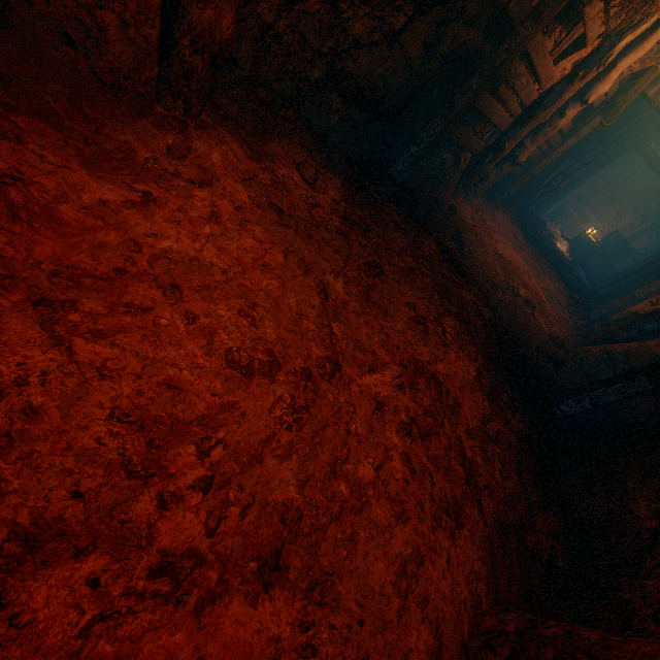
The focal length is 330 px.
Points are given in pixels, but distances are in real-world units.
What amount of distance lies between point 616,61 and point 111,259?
8793 mm

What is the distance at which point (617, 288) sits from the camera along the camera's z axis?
1134cm

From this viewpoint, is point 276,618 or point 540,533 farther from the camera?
point 540,533

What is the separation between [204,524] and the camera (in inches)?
55.4

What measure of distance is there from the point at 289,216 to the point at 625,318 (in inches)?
289

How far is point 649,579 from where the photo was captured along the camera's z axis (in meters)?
2.40

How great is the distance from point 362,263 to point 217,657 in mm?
2823

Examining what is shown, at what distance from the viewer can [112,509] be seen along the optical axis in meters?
1.21

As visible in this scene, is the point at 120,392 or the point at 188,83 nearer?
the point at 120,392

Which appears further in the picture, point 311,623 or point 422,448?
point 422,448

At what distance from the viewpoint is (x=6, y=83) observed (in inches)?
74.5

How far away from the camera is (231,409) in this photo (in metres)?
1.70

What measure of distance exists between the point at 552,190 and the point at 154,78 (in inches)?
541

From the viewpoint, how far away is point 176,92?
2.33 m

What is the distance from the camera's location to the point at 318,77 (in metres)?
3.79

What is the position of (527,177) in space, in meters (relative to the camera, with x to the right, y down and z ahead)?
(5.61, -4.32, 9.37)

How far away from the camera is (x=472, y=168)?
6797 mm

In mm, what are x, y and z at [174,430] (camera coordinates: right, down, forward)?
(-695, 450, 1479)

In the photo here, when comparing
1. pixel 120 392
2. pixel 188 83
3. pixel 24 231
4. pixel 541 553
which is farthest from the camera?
pixel 541 553

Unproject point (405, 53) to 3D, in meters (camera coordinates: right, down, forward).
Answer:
(0.91, -3.32, 3.95)

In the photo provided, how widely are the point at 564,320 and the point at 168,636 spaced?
9092 mm

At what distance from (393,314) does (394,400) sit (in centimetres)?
89

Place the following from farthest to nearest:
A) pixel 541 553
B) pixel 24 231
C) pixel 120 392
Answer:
1. pixel 541 553
2. pixel 24 231
3. pixel 120 392
